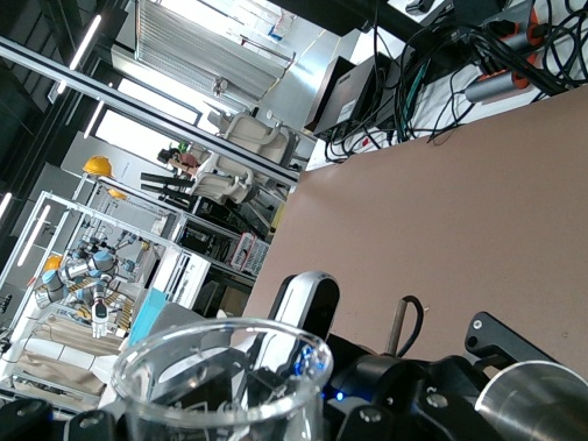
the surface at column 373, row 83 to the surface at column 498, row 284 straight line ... 65.8 cm
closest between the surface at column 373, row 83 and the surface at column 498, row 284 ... The surface at column 498, row 284
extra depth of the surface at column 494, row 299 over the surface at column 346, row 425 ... 40.6 cm
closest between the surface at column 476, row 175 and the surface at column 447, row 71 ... The surface at column 476, row 175
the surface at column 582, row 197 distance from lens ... 46.3 cm
